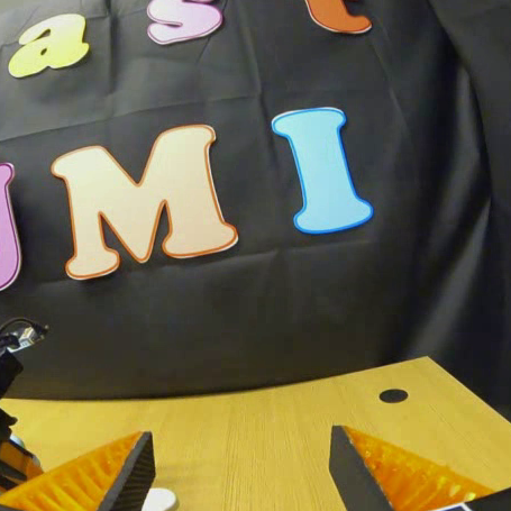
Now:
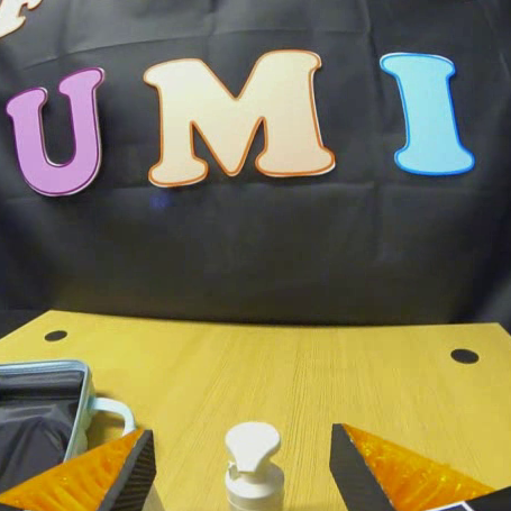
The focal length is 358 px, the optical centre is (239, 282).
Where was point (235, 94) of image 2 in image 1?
[136, 180]
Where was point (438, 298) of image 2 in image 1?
[359, 346]
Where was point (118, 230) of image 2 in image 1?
[47, 320]
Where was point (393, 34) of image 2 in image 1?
[284, 91]
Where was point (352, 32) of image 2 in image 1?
[243, 96]
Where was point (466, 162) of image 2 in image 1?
[365, 212]
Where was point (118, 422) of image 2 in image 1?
hidden
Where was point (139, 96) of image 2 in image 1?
[50, 188]
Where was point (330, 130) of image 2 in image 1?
[229, 204]
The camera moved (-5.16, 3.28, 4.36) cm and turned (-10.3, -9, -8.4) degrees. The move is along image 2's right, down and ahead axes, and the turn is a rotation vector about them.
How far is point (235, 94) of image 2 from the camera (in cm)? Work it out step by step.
Same point in image 1: (136, 180)
Lens distortion: too large to triangulate
Depth ~ 59.2 cm
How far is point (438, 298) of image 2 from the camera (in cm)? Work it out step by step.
Same point in image 1: (359, 346)
Lens distortion: too large to triangulate
Depth ~ 65.7 cm
